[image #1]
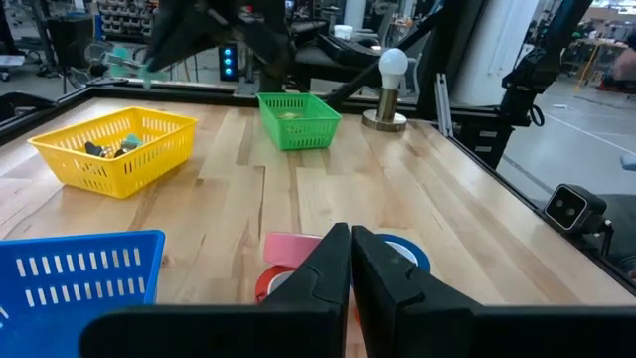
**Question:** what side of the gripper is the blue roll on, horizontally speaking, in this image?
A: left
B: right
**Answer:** B

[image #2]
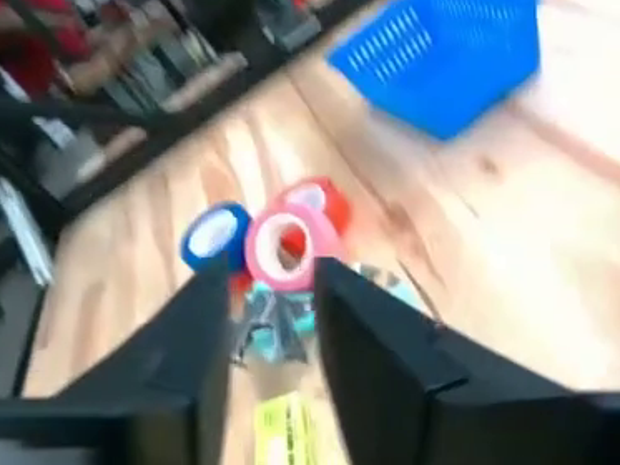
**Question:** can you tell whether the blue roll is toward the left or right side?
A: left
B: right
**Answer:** A

